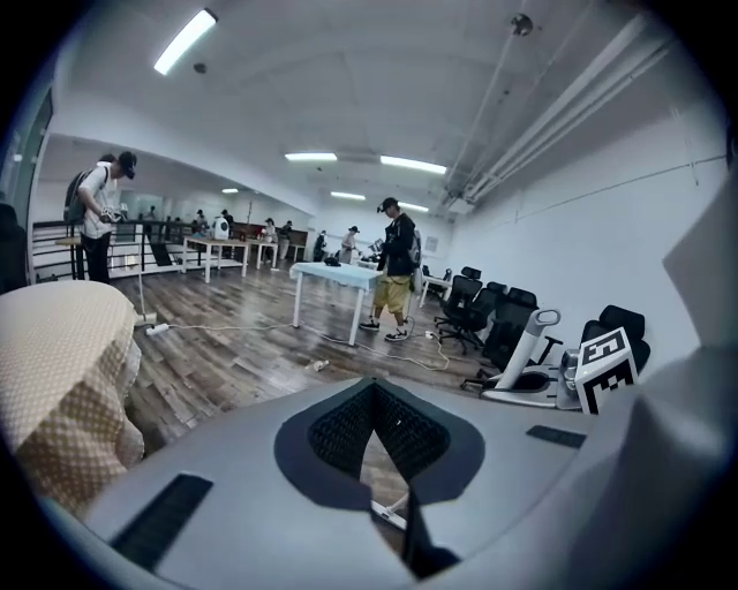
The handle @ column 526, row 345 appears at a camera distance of 0.5 ft.
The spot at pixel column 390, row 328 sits 8.4 ft from the camera.
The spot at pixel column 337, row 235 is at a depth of 20.8 ft.
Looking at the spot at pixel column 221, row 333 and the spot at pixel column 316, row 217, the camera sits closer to the spot at pixel column 221, row 333.
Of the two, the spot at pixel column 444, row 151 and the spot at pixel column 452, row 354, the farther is the spot at pixel column 444, row 151.
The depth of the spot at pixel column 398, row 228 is 6.4 ft.
